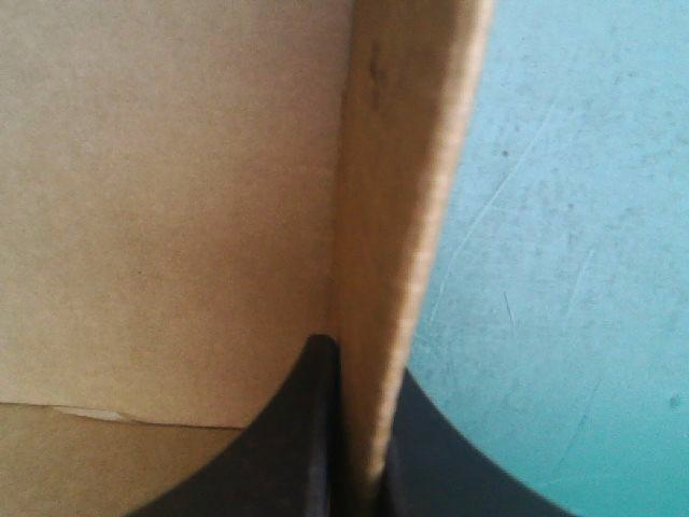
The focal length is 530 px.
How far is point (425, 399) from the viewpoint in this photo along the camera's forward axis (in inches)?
3.60

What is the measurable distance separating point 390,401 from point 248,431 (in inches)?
0.89

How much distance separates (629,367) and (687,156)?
79 mm

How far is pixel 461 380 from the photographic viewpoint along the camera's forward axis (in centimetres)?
19.6

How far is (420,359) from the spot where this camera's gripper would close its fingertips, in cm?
7.7

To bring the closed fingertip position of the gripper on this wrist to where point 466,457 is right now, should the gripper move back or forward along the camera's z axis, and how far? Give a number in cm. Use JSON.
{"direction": "back", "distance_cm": 4.9}

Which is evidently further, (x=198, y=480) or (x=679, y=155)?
(x=679, y=155)

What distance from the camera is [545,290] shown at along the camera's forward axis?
7.60 inches

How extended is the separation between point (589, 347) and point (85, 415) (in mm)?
180

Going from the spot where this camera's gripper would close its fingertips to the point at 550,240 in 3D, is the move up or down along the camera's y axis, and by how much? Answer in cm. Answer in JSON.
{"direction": "up", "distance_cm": 3.0}

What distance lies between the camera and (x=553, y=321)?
0.20 metres

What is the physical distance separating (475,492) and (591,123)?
0.516 feet

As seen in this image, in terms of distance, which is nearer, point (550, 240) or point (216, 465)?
point (216, 465)

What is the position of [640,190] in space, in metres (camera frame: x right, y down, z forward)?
(0.105, -0.015, 0.190)

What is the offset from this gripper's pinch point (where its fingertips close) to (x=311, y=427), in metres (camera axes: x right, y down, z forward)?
(-0.006, -0.003, -0.041)

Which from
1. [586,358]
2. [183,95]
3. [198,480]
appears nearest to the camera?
[198,480]

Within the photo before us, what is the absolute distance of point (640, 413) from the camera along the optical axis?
200 millimetres

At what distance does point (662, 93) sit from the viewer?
0.19 meters

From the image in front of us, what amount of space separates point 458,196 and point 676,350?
0.10 m

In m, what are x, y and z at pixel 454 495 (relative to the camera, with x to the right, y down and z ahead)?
(0.013, 0.031, 0.063)

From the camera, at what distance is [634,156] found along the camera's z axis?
0.19 m

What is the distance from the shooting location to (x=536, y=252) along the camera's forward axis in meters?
0.19

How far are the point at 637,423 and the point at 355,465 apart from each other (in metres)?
0.16

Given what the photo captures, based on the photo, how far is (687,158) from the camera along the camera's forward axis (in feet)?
0.62

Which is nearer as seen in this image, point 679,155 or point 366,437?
point 366,437

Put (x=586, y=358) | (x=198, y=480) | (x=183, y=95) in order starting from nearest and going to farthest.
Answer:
(x=198, y=480) → (x=183, y=95) → (x=586, y=358)

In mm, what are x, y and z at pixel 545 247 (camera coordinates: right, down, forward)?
(72, 5, 191)
